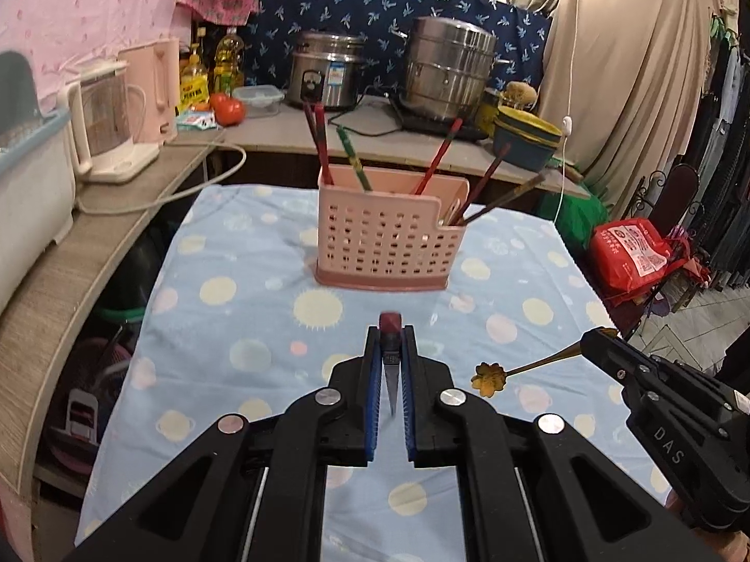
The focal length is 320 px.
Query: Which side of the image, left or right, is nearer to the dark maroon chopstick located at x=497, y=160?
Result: right
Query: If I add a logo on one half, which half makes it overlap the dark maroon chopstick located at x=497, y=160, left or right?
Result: right
